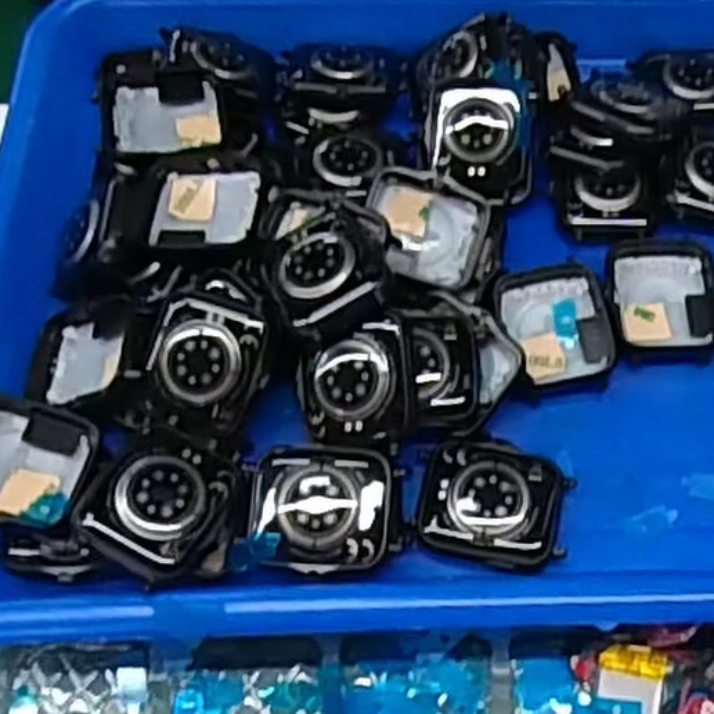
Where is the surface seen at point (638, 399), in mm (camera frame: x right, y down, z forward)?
(92, 14, 314)

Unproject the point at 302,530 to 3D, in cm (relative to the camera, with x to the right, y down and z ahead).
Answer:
(-1.5, 4.8, 28.1)

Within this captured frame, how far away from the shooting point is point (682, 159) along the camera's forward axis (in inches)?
13.36

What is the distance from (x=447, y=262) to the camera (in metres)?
0.332

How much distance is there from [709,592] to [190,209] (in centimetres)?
20.4

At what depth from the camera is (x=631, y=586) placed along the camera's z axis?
28.7 cm

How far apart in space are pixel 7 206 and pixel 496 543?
196 millimetres

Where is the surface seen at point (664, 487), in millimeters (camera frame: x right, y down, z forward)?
(96, 41, 301)

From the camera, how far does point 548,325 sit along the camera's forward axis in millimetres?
326

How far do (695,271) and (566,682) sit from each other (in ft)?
0.463

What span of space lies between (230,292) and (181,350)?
0.024 metres

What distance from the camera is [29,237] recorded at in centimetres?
34.4

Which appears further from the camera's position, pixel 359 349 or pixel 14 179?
pixel 14 179

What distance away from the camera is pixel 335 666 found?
0.944ft

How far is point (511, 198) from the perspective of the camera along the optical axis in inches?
13.47

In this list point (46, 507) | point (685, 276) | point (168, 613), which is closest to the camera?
point (168, 613)

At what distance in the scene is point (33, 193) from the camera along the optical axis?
0.352m

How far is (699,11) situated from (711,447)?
0.195 m

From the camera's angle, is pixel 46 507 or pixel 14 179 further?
pixel 14 179

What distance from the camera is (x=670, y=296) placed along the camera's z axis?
326 millimetres

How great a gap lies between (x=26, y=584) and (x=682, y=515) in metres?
0.194

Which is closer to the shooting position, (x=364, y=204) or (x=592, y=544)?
(x=592, y=544)

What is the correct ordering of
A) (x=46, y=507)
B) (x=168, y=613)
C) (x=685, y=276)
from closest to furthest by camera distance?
(x=168, y=613)
(x=46, y=507)
(x=685, y=276)
